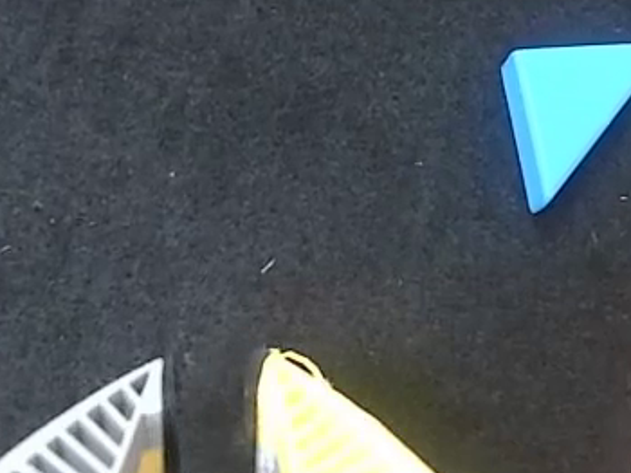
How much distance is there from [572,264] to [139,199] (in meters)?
0.088

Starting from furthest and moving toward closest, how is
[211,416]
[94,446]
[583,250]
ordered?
[583,250] → [211,416] → [94,446]

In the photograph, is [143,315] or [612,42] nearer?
[143,315]

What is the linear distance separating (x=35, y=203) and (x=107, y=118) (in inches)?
0.92

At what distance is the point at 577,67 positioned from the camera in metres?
0.175

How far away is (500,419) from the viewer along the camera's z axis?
0.523ft

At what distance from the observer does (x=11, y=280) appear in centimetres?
15.4

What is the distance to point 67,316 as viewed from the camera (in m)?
0.154

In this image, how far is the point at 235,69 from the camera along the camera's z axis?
176 millimetres

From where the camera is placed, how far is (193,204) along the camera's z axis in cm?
16.5

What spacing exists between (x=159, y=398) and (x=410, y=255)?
2.57 inches

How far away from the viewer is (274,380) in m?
0.129

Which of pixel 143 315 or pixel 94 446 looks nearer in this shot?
pixel 94 446

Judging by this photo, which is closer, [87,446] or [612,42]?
[87,446]

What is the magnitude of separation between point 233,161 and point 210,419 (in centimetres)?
5.3

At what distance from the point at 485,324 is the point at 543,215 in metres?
0.026

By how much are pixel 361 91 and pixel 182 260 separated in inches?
2.10

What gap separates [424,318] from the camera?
0.164 meters

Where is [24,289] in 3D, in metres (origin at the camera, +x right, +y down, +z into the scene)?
(-0.056, 0.010, 0.154)

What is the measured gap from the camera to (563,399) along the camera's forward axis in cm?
16.2

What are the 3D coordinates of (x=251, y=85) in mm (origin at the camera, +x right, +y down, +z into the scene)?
(-14, -32, 175)

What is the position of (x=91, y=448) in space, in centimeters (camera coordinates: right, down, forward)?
(-3.1, 3.0, 11.2)

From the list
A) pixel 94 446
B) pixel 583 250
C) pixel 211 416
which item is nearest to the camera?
pixel 94 446
